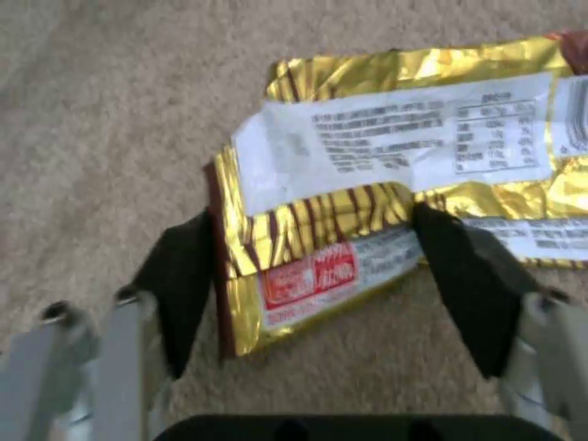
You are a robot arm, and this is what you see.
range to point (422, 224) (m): 0.115
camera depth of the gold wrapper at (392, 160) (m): 0.121
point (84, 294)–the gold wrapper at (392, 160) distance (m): 0.134
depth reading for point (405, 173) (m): 0.121
